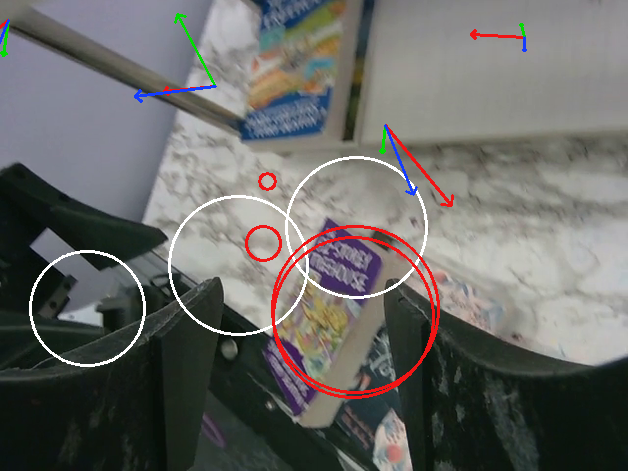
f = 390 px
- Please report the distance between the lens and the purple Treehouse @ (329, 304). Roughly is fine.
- about 0.42m
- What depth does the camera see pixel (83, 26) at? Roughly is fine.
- about 0.60m
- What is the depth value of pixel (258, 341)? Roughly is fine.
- about 0.53m
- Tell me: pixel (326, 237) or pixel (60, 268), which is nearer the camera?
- pixel (326, 237)
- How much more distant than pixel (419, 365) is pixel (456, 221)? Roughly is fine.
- about 0.30m
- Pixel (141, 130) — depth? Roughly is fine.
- about 0.72m
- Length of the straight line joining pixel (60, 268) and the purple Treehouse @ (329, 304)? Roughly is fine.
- about 0.57m
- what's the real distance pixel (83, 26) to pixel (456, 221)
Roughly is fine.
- about 0.63m
